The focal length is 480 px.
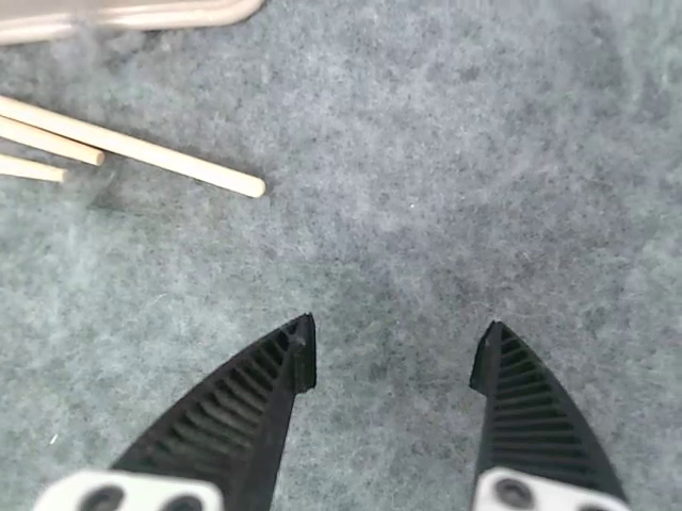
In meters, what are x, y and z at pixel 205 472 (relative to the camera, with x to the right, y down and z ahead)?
(-0.024, 0.035, 0.079)

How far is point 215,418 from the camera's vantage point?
90 millimetres

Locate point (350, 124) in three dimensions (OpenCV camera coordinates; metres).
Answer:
(0.000, -0.040, 0.146)

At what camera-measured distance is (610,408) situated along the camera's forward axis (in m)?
0.139

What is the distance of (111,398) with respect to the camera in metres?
0.139

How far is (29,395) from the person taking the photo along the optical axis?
0.457 ft

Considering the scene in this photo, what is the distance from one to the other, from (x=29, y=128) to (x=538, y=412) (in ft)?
0.512

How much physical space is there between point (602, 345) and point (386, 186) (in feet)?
0.256

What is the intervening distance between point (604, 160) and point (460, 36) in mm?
57

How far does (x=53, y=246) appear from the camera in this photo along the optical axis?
0.143 meters

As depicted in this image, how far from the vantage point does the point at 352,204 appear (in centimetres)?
14.4

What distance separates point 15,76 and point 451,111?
134mm

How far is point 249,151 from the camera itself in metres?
0.145

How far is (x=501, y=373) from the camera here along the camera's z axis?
0.110m

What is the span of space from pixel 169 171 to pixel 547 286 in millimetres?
117

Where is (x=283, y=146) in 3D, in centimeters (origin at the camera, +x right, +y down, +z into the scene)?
(-2.0, -3.3, 14.5)

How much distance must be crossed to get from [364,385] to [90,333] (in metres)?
0.081

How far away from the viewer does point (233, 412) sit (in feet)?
0.302
